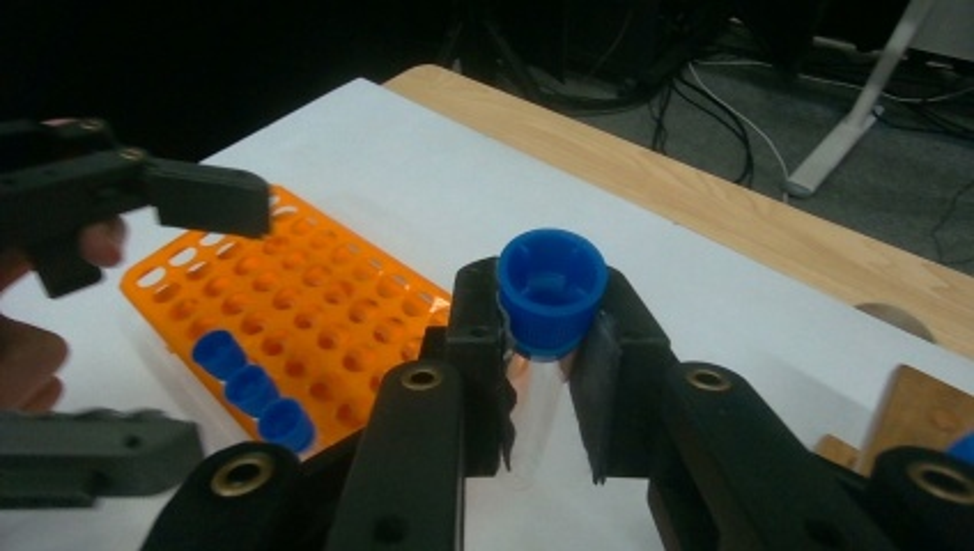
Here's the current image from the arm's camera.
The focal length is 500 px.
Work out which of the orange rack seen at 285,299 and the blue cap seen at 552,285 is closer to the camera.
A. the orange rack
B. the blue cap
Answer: B. the blue cap
